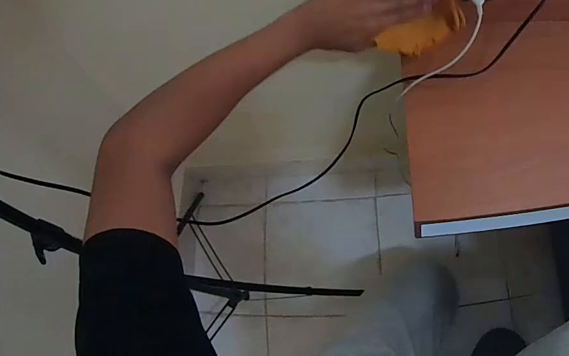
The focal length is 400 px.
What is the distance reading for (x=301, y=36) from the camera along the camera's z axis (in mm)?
477

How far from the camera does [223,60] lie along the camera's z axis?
44.1 cm

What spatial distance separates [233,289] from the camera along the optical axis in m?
0.910

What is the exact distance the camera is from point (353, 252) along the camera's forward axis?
3.164ft

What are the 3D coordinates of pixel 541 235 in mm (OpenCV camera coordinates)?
(526, 140, 702)

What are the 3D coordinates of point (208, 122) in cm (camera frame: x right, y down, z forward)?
(-8.4, -5.7, 42.4)

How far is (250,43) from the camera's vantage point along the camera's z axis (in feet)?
1.499

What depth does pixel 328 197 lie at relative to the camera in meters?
1.028

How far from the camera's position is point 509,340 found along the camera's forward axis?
730mm

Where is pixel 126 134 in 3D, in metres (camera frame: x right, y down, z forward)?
(-0.155, -0.035, 0.359)

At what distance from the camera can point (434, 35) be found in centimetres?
50.4

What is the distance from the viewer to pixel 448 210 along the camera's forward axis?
432 millimetres
